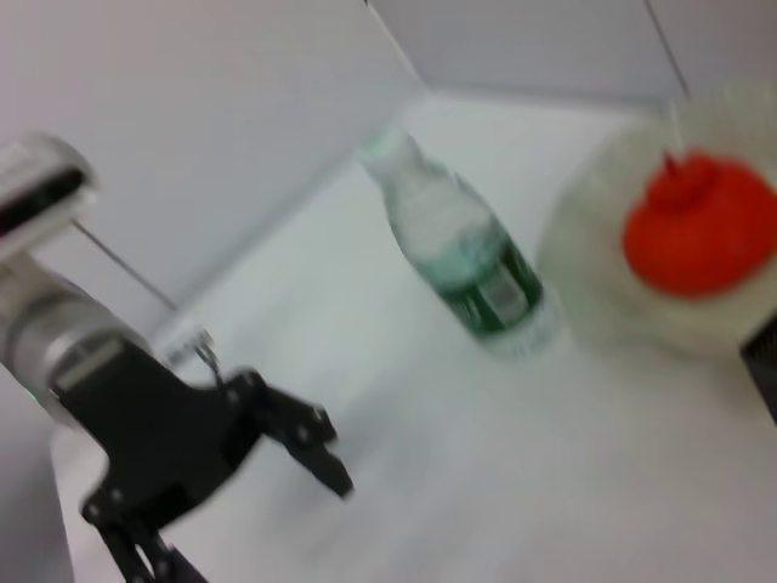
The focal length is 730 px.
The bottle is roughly 5.5 centimeters across.
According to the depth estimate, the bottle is 42.0 centimeters from the camera.
